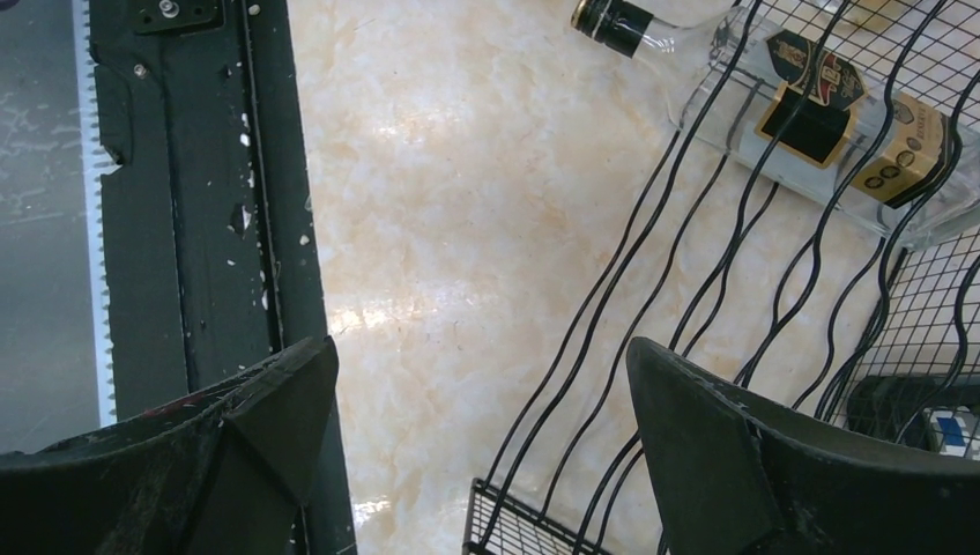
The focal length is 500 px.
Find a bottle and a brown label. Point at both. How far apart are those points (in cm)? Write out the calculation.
Bottle: at (838, 121), depth: about 29.0 cm
Brown label: at (899, 176), depth: about 29.5 cm
Difference across the image: about 5.1 cm
Depth difference = 29.5 - 29.0 = 0.5 cm
Distance = sqrt(difference across the image^2 + depth difference^2) = sqrt(5.1^2 + 0.5^2) = 5.1 cm
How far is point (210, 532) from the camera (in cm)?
8.3
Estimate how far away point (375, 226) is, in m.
0.374
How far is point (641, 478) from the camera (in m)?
0.346
